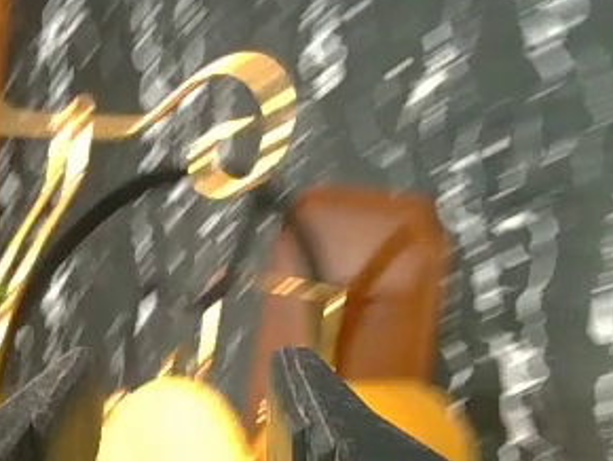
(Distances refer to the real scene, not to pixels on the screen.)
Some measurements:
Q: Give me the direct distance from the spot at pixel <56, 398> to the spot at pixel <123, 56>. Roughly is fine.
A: Around 66 centimeters
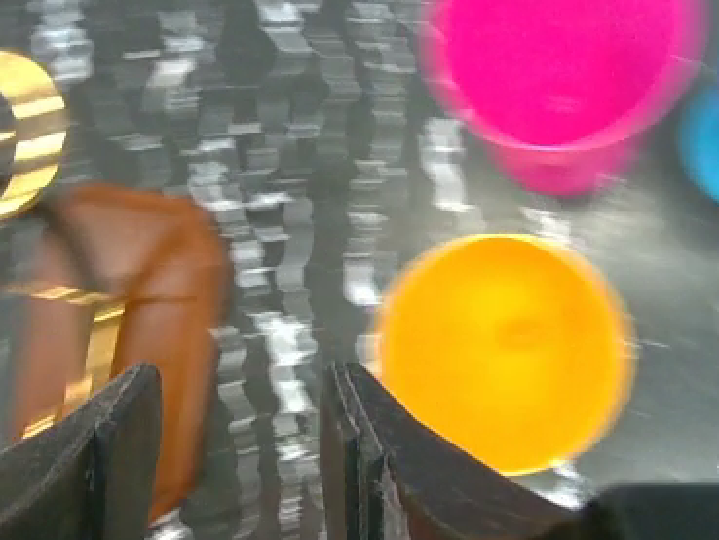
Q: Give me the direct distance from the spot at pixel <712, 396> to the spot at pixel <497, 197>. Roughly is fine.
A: Around 15 centimeters
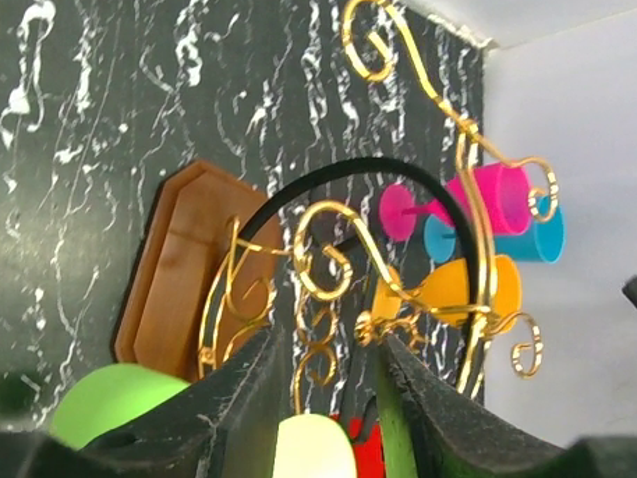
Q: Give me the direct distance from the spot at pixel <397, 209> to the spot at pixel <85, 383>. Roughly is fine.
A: Around 49 centimeters
